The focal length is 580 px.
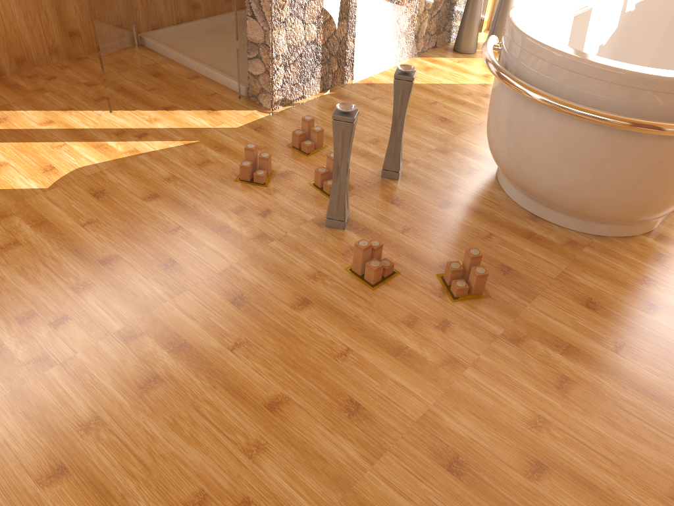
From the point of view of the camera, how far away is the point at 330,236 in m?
2.17

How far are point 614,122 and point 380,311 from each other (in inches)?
36.4

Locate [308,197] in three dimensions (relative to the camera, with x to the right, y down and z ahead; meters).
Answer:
(-0.12, -0.22, 2.36)

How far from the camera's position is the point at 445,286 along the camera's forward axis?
6.53 feet

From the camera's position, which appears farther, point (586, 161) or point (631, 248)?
point (631, 248)

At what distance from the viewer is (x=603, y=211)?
212 centimetres

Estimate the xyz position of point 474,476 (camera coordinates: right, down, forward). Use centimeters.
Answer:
(34, 56, 145)

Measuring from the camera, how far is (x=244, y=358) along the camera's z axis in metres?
1.69

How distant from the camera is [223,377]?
5.38 ft

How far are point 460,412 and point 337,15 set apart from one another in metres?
2.13

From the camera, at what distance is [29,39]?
3089mm

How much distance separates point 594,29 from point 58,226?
253cm

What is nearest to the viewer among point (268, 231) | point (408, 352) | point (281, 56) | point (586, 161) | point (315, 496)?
point (315, 496)

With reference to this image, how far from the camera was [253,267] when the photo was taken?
2008mm

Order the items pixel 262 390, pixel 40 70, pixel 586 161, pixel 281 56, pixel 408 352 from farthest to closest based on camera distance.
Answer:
1. pixel 40 70
2. pixel 281 56
3. pixel 586 161
4. pixel 408 352
5. pixel 262 390

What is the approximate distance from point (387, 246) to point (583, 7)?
150 centimetres

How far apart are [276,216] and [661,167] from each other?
1.36 meters

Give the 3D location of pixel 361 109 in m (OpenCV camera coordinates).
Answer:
(0.13, -0.74, 3.03)

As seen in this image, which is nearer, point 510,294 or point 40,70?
point 510,294

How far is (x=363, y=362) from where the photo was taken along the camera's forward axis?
67.4 inches

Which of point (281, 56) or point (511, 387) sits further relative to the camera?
point (281, 56)

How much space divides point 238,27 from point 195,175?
0.84 metres

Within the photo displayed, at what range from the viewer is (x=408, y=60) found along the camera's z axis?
359cm
